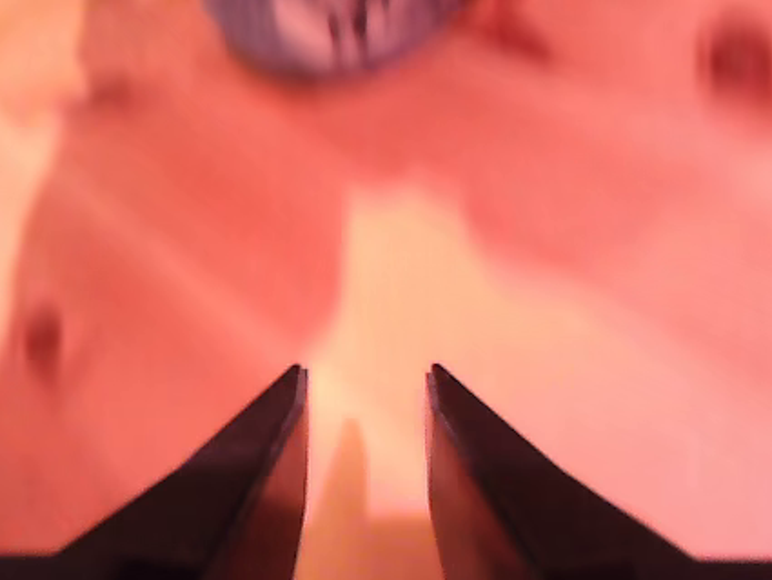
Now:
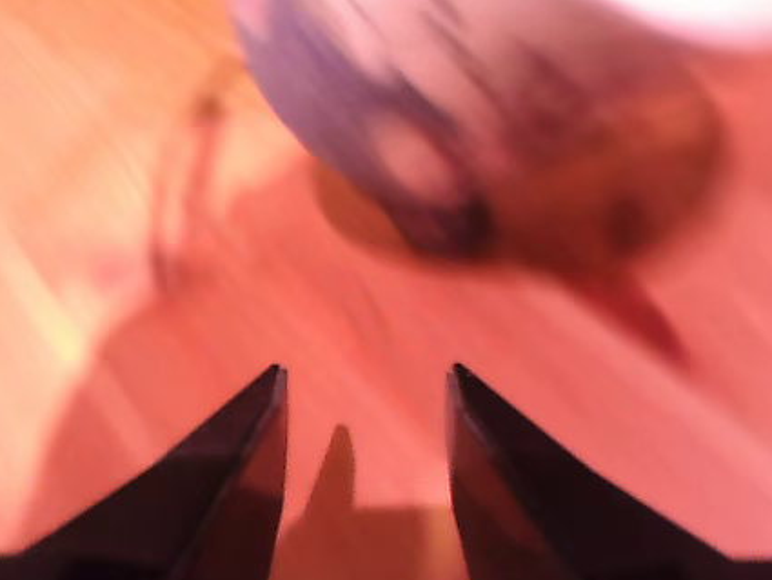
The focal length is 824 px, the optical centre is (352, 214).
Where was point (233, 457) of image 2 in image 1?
on the gripper
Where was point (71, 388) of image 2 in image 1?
[47, 193]
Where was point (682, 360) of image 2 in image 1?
[553, 69]
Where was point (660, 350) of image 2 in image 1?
[536, 65]
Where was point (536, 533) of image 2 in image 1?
on the gripper
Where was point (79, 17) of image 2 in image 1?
out of view
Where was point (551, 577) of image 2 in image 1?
on the gripper
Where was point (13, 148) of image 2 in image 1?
out of view
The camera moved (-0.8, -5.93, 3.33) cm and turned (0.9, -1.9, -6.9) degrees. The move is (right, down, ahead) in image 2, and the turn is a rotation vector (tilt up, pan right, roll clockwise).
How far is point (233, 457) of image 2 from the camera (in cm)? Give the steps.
Same point in image 1: it moves with the camera, so can't triangulate
Depth ≈ 9.8 cm
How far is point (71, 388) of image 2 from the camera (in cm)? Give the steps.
Same point in image 1: (47, 193)
Lens distortion: small
With the camera's turn undone = (47, 193) rotated by (-0.9, 1.9, 6.9) degrees = (82, 172)
Shift in y = 172 - 388 = -216 px
Pixels from centre = 172 - 214 = -42 px
Depth = (focal length * move down - pixels from centre * move ahead) / shift = (824 * (-5.93) - (-42) * 3.33) / (-216) = (-4886.32 - (-139.86)) / (-216) = -4746.46 / (-216) = 22.0 cm
